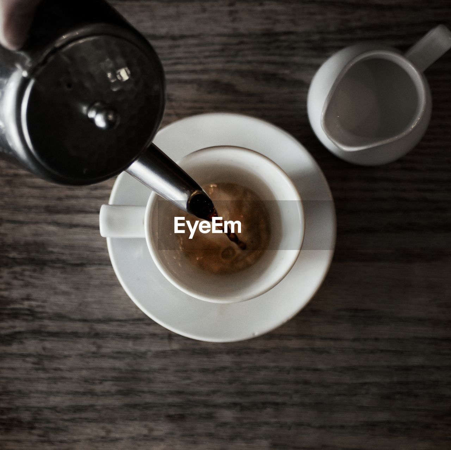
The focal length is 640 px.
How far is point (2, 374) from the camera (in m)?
0.45
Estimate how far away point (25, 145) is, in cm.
29.3
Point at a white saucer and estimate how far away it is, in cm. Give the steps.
Pixel: (265, 304)
Endpoints: (183, 335), (280, 129)
Span in pixels = sqrt((280 - 183)^2 + (335 - 129)^2) = 228 px
Physical span ≈ 15.0 cm
Depth = focal length * physical span / span in pixels = 640 * 15.0 / 228 = 42.1 cm
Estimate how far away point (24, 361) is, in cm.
44.9
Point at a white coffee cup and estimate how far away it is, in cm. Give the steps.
Pixel: (244, 176)
Endpoints: (103, 236), (303, 216)
Span in pixels = sqrt((303 - 103)^2 + (236 - 216)^2) = 201 px
Physical span ≈ 12.6 cm
Depth = focal length * physical span / span in pixels = 640 * 12.6 / 201 = 40.1 cm
